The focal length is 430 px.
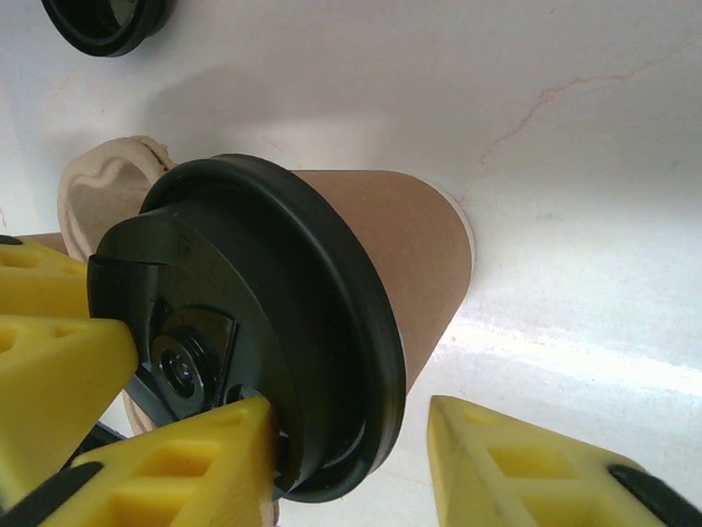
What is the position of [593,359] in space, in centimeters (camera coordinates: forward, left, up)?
(15.0, -8.6, -3.4)

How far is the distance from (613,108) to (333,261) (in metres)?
0.106

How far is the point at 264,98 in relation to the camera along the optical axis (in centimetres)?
20.1

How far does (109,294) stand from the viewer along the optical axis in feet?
0.353

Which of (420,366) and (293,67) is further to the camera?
(293,67)

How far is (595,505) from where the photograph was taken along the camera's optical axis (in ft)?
0.189

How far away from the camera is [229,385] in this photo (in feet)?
0.297

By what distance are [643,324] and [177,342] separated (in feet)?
0.461

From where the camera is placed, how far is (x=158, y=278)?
3.73 inches

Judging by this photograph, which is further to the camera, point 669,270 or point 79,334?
point 669,270

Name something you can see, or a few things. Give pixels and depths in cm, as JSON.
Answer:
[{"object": "loose black lid", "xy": [103, 21], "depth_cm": 23.3}]

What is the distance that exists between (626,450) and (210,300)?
0.155 metres

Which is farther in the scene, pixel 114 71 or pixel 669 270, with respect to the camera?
pixel 114 71

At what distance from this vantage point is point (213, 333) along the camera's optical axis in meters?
0.087

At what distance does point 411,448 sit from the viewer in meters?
0.208

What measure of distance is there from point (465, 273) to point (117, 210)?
0.199 meters

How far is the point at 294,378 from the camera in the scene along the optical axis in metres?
0.078

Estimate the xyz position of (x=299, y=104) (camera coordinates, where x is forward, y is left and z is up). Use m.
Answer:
(0.191, 0.022, 0.070)
